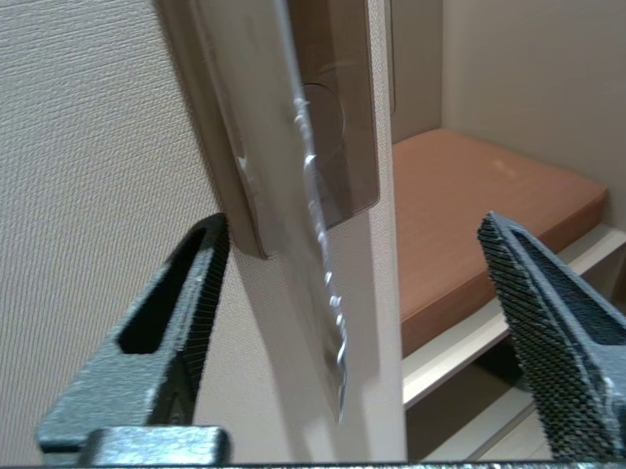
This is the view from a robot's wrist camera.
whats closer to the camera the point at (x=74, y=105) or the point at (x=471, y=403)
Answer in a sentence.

In this photo, of the point at (x=74, y=105) and the point at (x=471, y=403), the one closer to the camera is the point at (x=74, y=105).

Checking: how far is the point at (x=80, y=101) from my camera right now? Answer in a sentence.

From the look of it, the point at (x=80, y=101) is 14.3 centimetres from the camera.

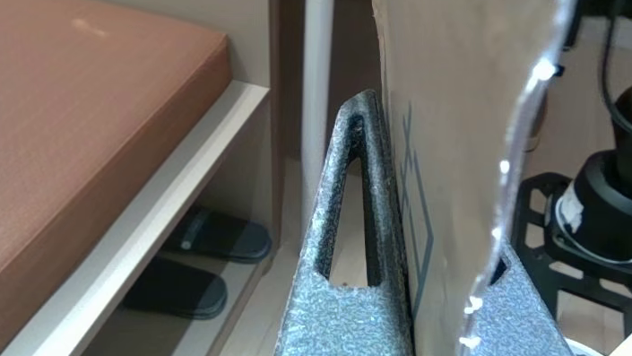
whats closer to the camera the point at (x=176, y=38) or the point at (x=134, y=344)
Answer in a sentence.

In this photo, of the point at (x=176, y=38) and the point at (x=134, y=344), the one closer to the camera is the point at (x=176, y=38).

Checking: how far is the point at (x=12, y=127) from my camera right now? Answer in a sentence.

From the look of it, the point at (x=12, y=127) is 63.0 centimetres from the camera.

